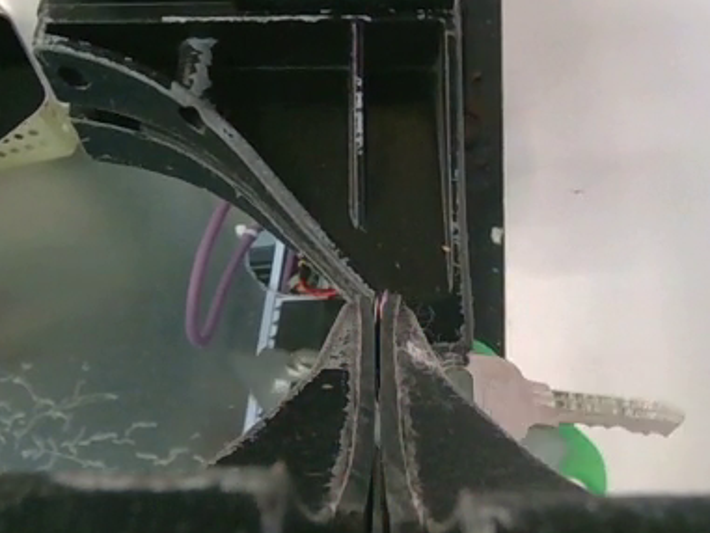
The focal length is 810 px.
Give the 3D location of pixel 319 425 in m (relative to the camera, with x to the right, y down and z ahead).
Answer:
(-0.004, 0.017, 0.089)

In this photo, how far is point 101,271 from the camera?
0.63 meters

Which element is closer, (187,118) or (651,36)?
(187,118)

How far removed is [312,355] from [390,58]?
1.162ft

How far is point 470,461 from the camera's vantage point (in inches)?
3.10

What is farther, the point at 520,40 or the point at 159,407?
the point at 520,40

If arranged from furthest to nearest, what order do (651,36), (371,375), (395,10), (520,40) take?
(520,40) → (651,36) → (395,10) → (371,375)

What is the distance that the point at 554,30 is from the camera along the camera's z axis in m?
0.62

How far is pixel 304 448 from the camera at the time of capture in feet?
0.27

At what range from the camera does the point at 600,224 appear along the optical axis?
516mm

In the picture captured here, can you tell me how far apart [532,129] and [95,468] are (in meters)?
0.38

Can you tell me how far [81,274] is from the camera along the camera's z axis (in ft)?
2.07

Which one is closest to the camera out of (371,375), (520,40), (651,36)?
(371,375)

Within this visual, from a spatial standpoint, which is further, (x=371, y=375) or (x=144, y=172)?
(x=144, y=172)

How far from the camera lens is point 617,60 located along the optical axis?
581mm

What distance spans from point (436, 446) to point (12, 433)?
21.88 inches

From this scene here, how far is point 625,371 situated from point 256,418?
0.749ft

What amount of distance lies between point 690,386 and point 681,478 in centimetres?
5.2

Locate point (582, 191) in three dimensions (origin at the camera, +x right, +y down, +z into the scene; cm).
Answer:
(15.3, -5.1, 53.4)

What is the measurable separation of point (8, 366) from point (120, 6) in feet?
1.58

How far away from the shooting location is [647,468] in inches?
16.98

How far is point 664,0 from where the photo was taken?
1.959 ft

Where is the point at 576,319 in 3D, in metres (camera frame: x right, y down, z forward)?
(0.136, 0.032, 0.488)
